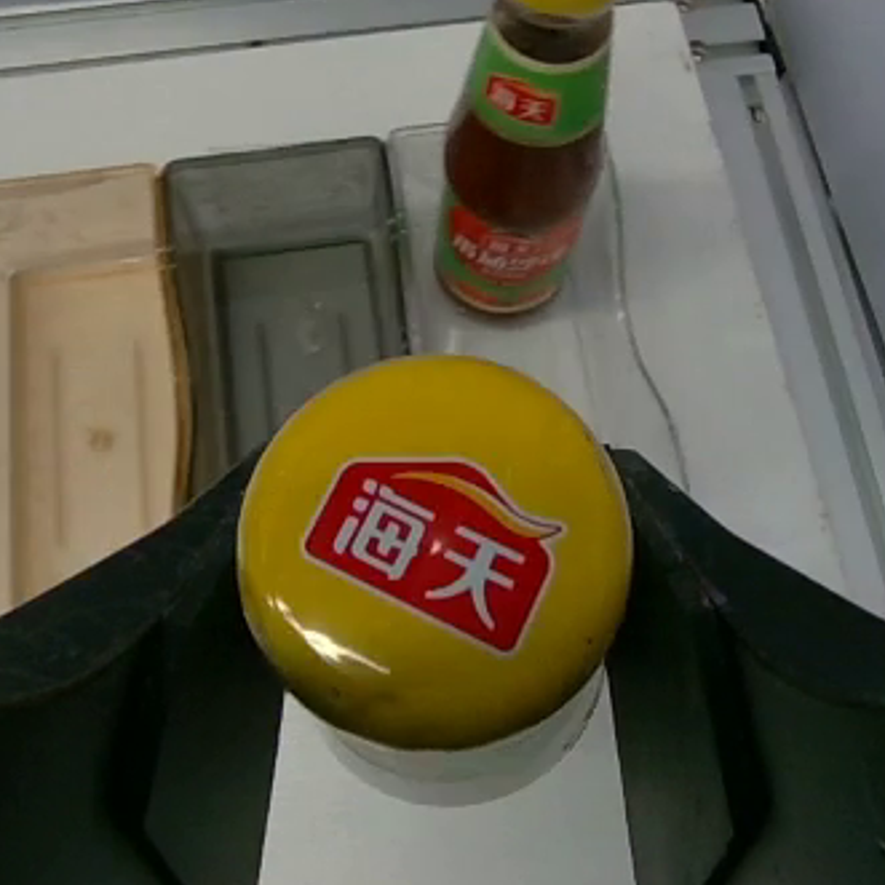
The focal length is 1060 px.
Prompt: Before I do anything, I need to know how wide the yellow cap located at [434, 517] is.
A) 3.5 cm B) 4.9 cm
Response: A)

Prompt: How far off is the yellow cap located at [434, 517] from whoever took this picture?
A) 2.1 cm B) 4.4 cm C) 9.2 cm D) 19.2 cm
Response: C)

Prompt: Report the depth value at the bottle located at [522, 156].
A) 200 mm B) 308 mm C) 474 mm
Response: B)

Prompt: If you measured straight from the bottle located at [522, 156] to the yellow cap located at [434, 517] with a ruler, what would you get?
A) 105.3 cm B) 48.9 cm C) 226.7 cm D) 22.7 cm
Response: D)

